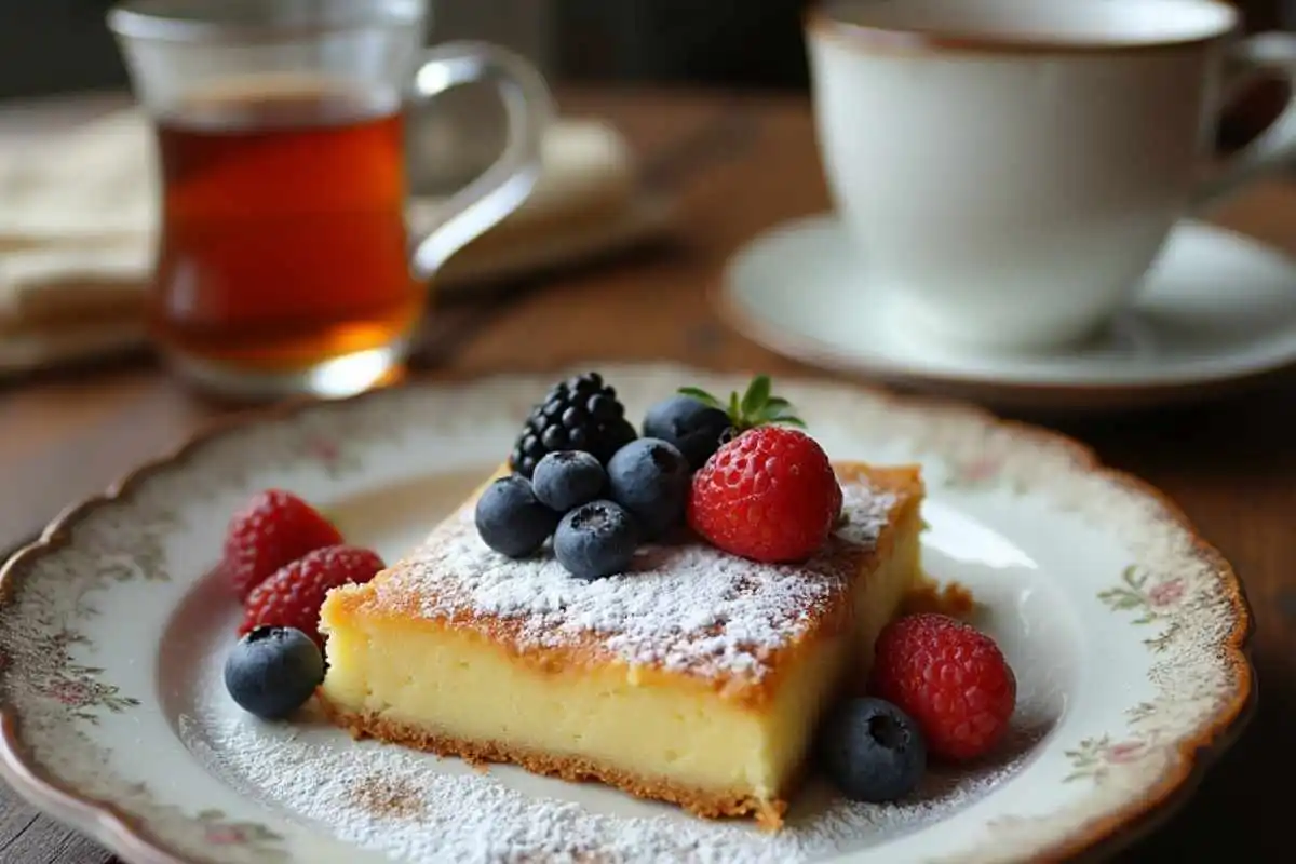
what depth is the strawberry at x=765, y=485 at
Give it in centimeters. Return JSON. Answer: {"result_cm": 35.0}
the blueberry at x=873, y=751 how wide
Give it in centimeters. Return JSON. Answer: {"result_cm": 1.6}
Quick check: the blackberry wider than 3.6 centimetres? Return JSON. Answer: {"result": false}
Give the true size of the slice of cake along its longest axis. Give it in centimeters. Return JSON. Answer: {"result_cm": 8.8}
For a two-finger grasp, how wide is the strawberry at x=765, y=485, in centimeters? Return JSON. Answer: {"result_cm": 2.3}
Along the viewing direction, how far away is the blackberry, in centimeters? Return JSON. Answer: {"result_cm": 37.5}
